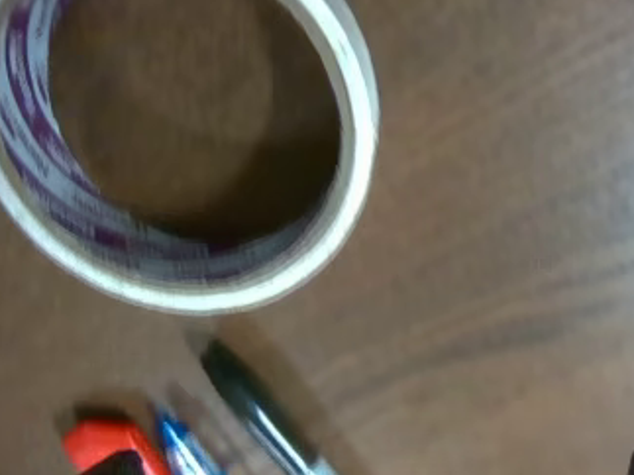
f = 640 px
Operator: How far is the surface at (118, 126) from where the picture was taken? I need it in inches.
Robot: 6.8 in
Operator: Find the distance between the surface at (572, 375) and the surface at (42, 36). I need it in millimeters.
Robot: 171 mm
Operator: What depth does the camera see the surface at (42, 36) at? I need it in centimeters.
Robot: 15.9 cm
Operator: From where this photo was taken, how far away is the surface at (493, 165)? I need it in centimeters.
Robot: 16.4 cm
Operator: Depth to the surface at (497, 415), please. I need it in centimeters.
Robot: 19.8 cm
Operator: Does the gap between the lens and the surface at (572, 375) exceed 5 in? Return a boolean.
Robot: True
